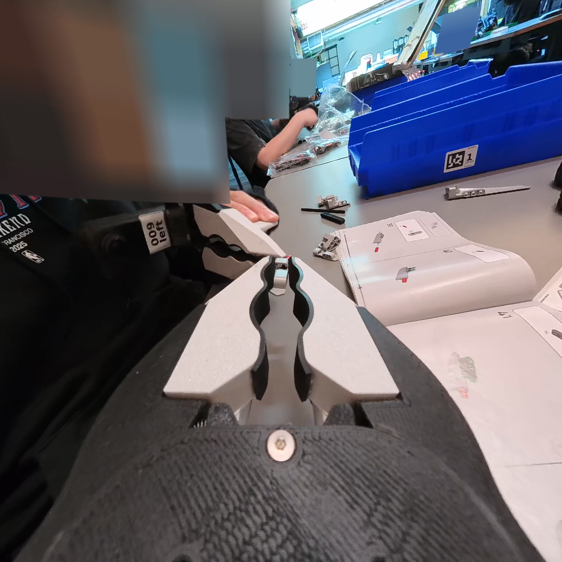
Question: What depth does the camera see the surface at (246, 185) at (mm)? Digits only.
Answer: 942

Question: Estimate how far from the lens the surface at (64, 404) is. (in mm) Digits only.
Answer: 209

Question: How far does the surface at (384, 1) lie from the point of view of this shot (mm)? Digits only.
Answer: 3967

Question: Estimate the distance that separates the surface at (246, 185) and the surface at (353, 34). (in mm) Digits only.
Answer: 5388

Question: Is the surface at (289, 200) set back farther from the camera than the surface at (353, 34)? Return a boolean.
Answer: False

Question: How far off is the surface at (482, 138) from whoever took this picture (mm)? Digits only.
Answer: 332

